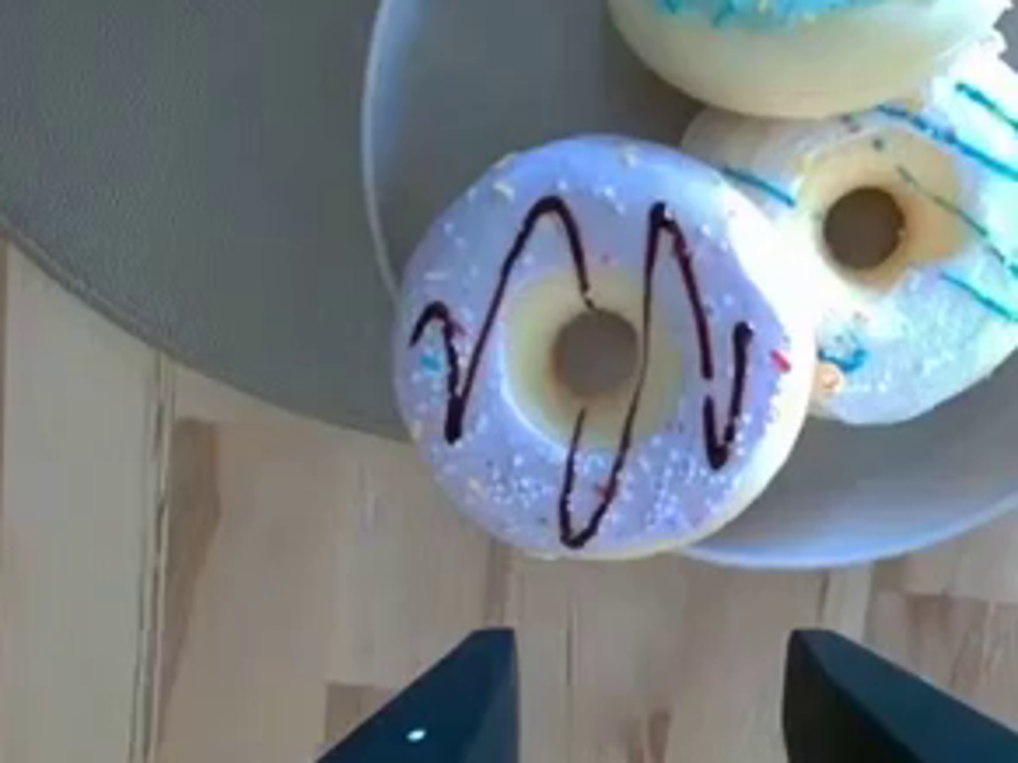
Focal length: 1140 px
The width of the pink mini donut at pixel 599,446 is 8.2 cm.
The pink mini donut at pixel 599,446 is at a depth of 22.6 cm.
